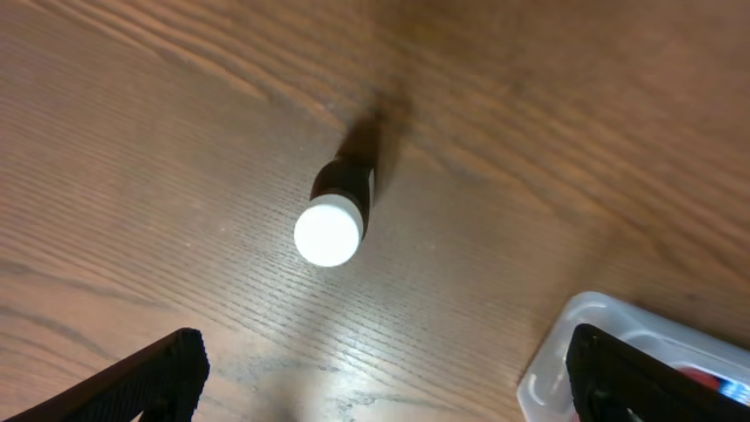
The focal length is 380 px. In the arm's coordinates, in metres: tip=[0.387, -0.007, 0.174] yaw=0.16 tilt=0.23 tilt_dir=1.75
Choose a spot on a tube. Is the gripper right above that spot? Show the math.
Tube: at (332, 225)
Going straight down, the gripper lands at: (378, 200)
Offset right in the picture ≈ -0.019 m
Offset up in the picture ≈ 0.011 m (as if seen from straight overhead; perspective puts the point's pixel below the landing spot)
Picture right, in the arm's axes = (cos(yaw), sin(yaw)) = (cos(0.16), sin(0.16)) = (0.987, 0.159)
Picture up, in the arm's axes = (-sin(yaw), cos(yaw)) = (-0.159, 0.987)
Move = offset right * picture right + offset up * picture up = -0.019 * (0.987, 0.159) + 0.011 * (-0.159, 0.987) = (-0.021, 0.008) m
Goal = tip + move = (0.387, -0.007) + (-0.021, 0.008) = (0.366, 0.001) m
Distance to move = sqrt((-0.021)^2 + 0.008^2) = 0.022 m
Lined up (within 0.02 m)? 0.022 >= 0.02, so no
